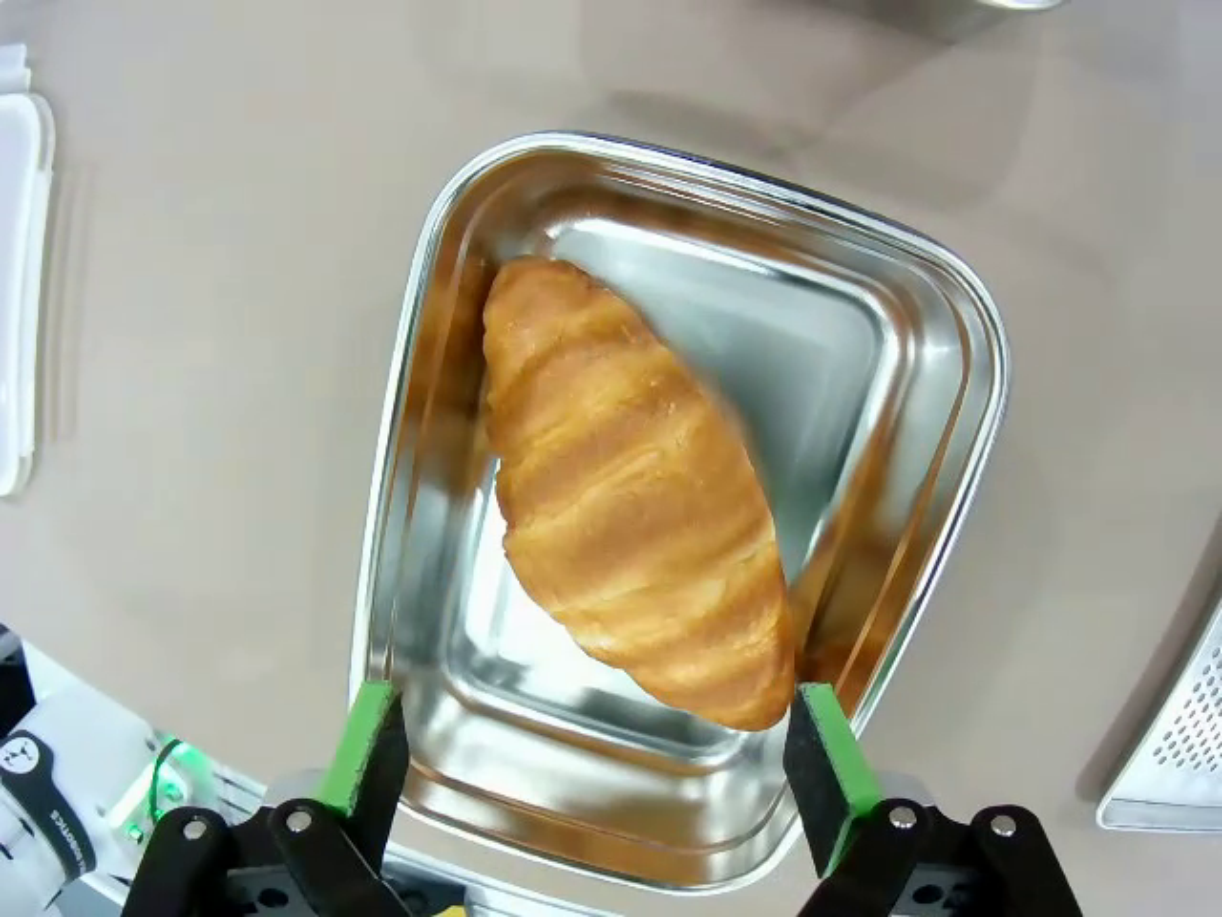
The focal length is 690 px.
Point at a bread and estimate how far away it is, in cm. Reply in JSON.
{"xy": [634, 507], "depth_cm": 15.9}
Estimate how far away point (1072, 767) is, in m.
0.214
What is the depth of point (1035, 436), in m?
0.180
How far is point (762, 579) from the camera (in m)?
0.170
